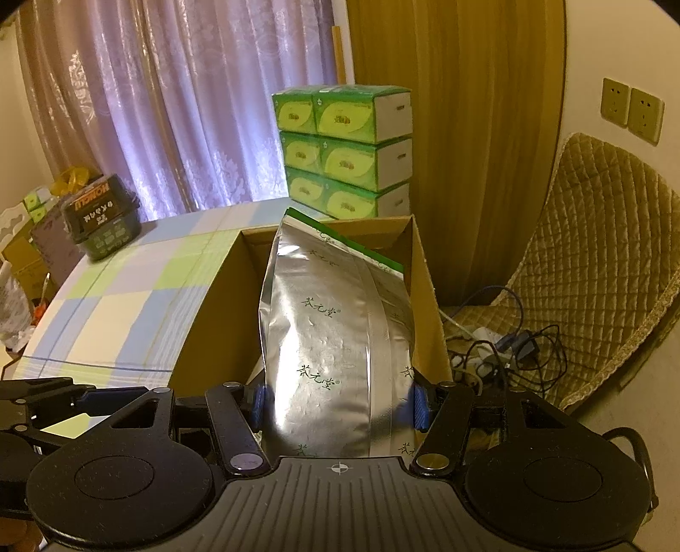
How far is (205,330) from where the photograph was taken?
11.22 inches

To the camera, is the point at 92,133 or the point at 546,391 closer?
the point at 546,391

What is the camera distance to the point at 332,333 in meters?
0.114

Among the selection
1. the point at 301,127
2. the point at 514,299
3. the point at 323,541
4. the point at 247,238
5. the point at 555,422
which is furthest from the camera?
the point at 514,299

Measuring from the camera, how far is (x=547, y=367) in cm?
61.2

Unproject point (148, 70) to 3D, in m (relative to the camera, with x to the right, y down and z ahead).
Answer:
(-0.882, -1.036, 0.995)

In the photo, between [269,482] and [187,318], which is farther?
[187,318]

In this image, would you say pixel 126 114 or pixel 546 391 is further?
pixel 126 114

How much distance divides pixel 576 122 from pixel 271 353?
0.795 meters

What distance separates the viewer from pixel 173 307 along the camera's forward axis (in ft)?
1.577

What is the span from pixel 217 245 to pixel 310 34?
1.090 metres

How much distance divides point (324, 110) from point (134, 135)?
1345mm

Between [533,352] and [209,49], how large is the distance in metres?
1.661

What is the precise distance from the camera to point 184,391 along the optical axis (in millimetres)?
238

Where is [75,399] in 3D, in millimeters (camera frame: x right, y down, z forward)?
(-168, 67, 143)

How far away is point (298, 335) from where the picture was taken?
0.114m

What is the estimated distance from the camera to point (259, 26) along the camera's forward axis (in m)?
0.973

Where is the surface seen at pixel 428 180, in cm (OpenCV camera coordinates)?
(20.4, -26.0, 67.5)

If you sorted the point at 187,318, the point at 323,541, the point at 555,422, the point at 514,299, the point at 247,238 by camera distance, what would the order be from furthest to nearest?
the point at 514,299 > the point at 187,318 > the point at 247,238 > the point at 555,422 > the point at 323,541

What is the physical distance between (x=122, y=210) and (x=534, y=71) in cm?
100.0

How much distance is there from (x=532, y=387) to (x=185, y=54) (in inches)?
70.09

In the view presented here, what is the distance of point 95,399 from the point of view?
0.500ft

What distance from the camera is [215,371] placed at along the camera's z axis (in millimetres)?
295
